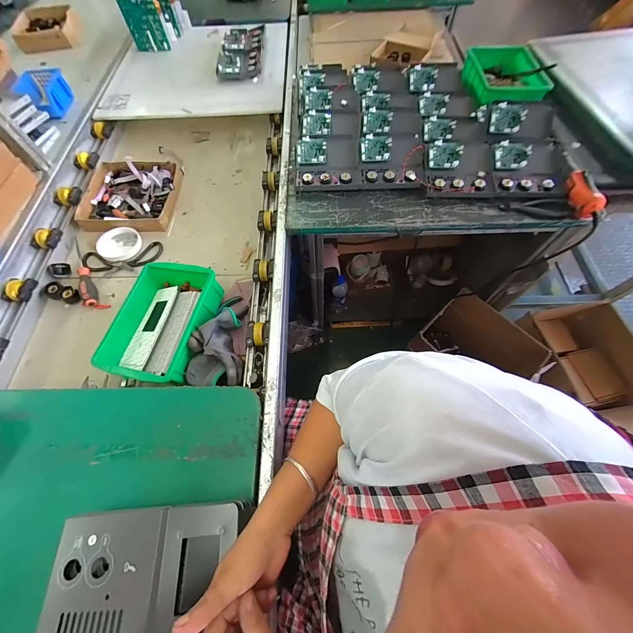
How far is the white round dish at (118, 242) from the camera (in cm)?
73.6
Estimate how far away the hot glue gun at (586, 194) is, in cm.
60.8
